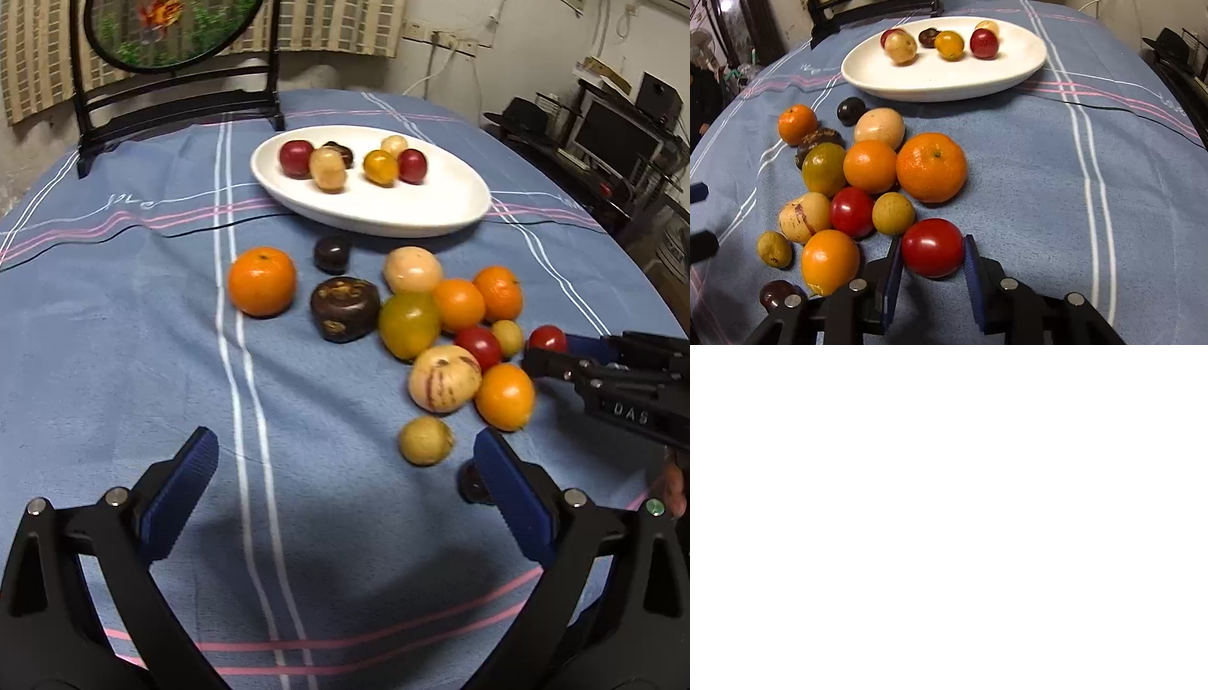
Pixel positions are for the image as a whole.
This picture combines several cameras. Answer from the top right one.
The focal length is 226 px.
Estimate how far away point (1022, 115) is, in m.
0.184
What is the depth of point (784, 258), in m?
0.128
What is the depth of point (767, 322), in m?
0.050
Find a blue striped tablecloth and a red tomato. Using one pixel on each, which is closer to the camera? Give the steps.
Blue striped tablecloth: pixel (1029, 173), depth: about 14.9 cm
Red tomato: pixel (933, 247), depth: about 10.6 cm
Depths: 10.6 < 14.9
Closer: red tomato
